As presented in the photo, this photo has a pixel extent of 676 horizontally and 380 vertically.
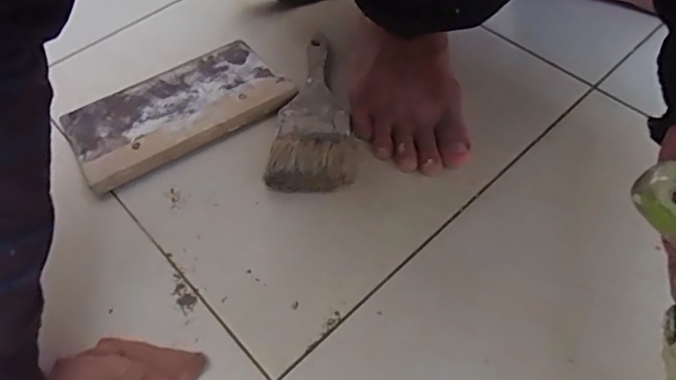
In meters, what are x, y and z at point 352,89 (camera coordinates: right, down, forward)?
(0.013, -0.092, 0.491)

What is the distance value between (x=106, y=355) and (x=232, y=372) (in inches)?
3.23

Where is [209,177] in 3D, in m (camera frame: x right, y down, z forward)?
(-0.110, -0.011, 0.456)

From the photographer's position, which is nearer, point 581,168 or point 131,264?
point 131,264

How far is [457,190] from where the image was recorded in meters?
0.456

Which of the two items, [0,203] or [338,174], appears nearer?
[0,203]

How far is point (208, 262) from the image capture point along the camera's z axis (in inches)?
16.21

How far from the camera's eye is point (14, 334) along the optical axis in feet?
0.948

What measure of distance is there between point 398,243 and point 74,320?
0.246m

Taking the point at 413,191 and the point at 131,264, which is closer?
the point at 131,264

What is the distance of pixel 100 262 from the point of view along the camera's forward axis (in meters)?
0.416

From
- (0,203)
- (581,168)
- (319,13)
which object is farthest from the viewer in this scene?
(319,13)

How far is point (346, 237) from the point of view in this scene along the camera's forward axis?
0.425m

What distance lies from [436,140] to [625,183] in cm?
15.8

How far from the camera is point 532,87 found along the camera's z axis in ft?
1.778

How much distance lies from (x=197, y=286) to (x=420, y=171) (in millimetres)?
203

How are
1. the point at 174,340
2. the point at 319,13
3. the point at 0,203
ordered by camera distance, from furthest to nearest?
1. the point at 319,13
2. the point at 174,340
3. the point at 0,203

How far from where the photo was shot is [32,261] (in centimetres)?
30.1

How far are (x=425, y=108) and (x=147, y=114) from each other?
0.256 m

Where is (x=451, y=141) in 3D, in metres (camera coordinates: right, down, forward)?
(0.096, -0.042, 0.463)

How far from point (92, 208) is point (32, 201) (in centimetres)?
13.5

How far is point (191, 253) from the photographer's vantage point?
1.365 feet

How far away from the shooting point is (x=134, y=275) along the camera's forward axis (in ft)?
1.337
